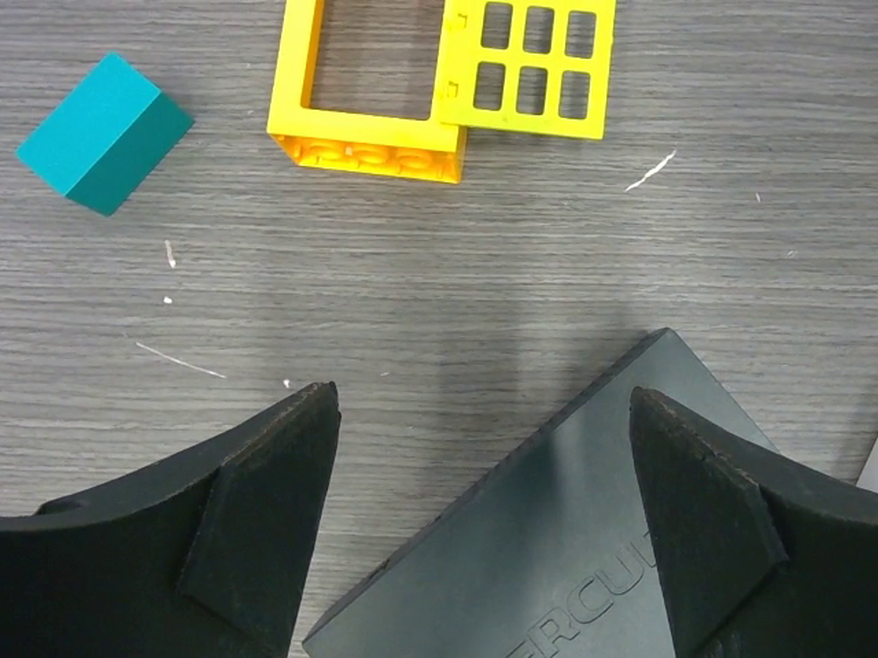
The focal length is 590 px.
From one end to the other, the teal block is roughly 0.05 meters.
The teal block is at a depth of 0.20 meters.
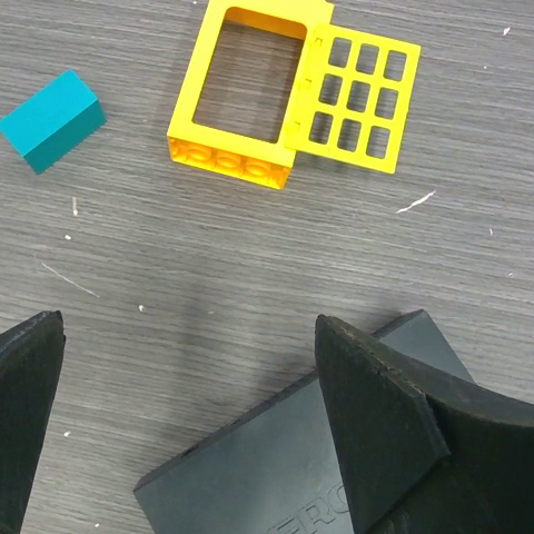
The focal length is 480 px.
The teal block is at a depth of 0.25 meters.
